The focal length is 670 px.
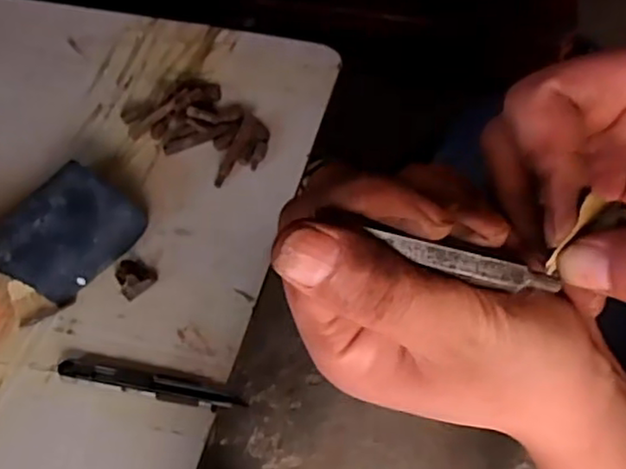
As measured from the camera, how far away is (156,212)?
587mm

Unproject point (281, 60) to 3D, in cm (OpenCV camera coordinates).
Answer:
(-3.1, -16.9, 66.8)

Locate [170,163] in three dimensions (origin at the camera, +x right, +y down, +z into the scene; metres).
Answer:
(-0.129, -0.063, 0.613)

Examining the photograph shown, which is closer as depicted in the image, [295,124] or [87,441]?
[87,441]

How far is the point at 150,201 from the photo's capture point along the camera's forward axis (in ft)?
1.94

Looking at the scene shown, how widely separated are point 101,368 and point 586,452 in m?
0.39

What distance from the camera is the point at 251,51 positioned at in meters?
0.68

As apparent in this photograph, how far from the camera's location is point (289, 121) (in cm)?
63.6

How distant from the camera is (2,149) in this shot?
639mm

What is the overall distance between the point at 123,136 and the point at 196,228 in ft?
0.41

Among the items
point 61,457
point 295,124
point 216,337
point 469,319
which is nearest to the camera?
point 469,319

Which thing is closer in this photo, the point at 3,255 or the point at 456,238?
the point at 456,238

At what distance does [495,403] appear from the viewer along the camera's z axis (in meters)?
0.19

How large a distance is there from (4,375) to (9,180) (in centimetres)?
19.6

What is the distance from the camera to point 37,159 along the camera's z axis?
631 mm

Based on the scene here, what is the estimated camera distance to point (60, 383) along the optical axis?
50.3 centimetres

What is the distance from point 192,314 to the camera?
532 mm

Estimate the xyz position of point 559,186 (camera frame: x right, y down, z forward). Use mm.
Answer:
(67, -13, 182)

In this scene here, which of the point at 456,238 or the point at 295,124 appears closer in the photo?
the point at 456,238

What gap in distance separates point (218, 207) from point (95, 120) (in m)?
0.16

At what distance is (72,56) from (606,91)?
0.62 meters

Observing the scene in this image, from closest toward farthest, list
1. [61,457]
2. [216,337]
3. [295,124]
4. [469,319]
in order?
[469,319] → [61,457] → [216,337] → [295,124]

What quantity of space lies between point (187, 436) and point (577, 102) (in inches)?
15.27
